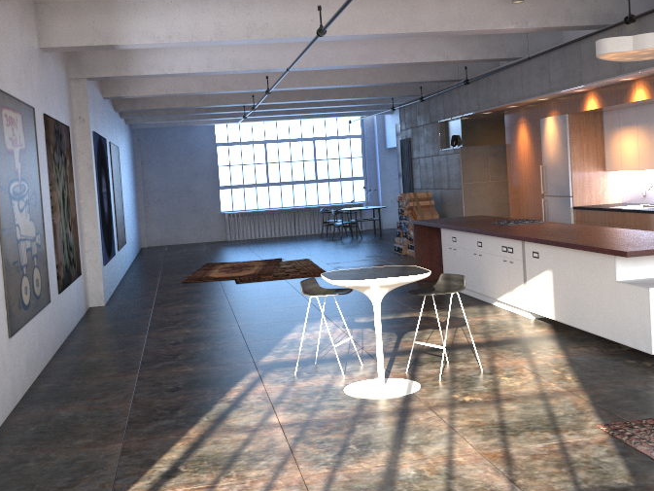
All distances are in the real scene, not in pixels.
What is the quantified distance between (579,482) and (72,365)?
226 inches

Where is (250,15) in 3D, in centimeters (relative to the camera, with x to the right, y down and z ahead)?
(-93, -279, 1036)

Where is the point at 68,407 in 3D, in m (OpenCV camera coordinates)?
(-2.11, 1.33, 7.07)

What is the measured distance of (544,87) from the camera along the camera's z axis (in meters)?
12.5

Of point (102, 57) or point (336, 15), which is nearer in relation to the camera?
point (336, 15)

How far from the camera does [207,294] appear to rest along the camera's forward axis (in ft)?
45.3

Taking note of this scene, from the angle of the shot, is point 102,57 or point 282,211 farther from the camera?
point 282,211

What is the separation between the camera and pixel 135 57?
1295cm

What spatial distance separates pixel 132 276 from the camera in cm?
1738

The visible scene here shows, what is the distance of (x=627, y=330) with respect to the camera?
24.5 ft

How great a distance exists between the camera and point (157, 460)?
5562 mm

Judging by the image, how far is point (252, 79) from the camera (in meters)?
16.1

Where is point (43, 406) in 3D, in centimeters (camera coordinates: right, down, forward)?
(-235, 134, 716)

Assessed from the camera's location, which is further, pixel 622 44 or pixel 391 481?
pixel 622 44

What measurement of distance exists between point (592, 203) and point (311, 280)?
6.67m

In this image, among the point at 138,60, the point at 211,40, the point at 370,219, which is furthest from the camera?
the point at 370,219

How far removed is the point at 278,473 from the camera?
17.0 ft

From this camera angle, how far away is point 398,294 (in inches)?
486

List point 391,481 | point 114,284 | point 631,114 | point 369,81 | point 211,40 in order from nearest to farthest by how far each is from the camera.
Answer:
point 391,481 < point 211,40 < point 631,114 < point 114,284 < point 369,81

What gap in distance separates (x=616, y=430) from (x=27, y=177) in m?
6.01

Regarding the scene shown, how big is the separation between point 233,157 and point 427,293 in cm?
1969

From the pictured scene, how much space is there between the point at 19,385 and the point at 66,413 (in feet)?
2.80

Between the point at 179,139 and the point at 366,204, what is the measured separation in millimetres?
6146
